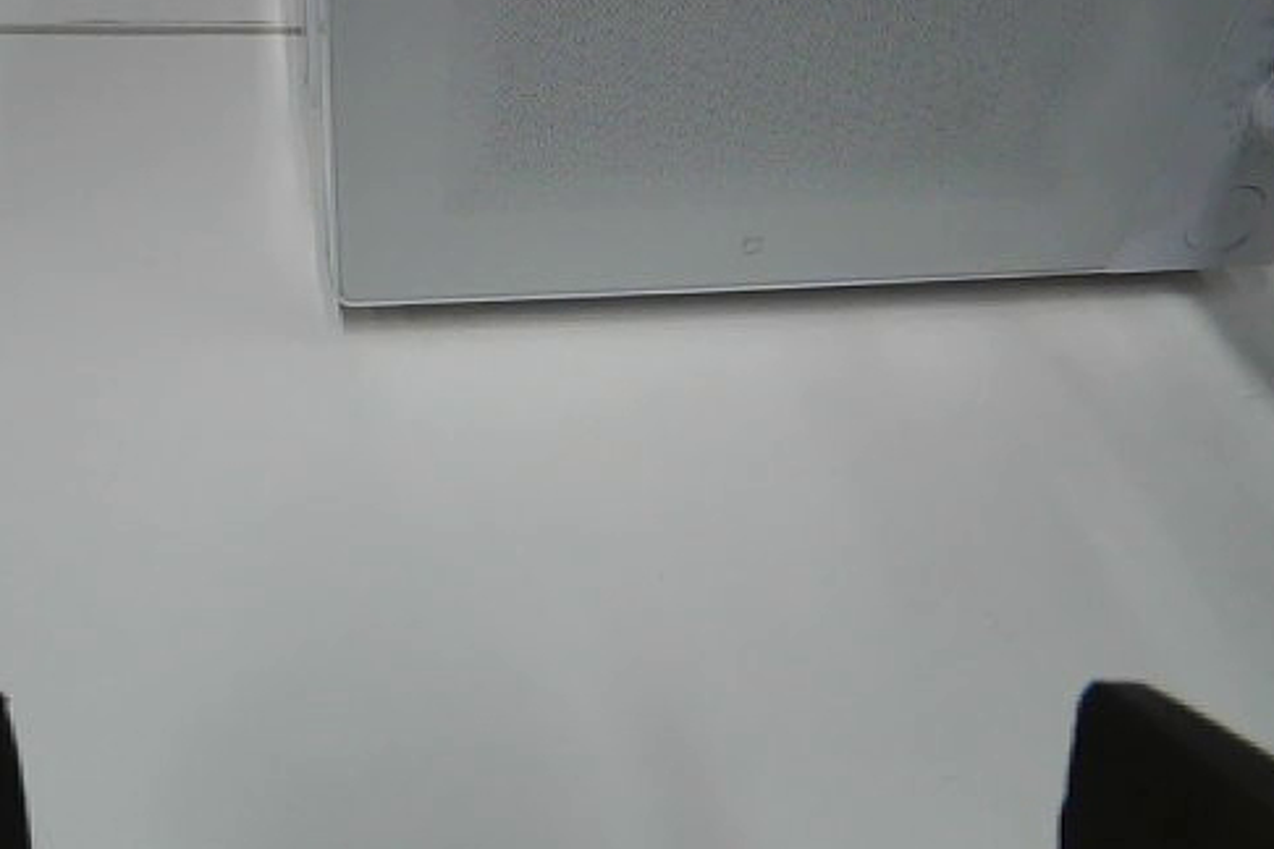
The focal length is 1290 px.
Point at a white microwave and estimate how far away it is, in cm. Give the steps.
Location: (591, 85)
Endpoints: (310, 89), (1262, 89)
Size in the image = 1262 - 310 = 952 px
Real size ≈ 36.2 cm
Distance = focal length × real size / size in the image = 1290 × 36.2 / 952 = 49.1 cm
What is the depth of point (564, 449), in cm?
48.7
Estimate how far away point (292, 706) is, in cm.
40.7
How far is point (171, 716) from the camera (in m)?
0.40
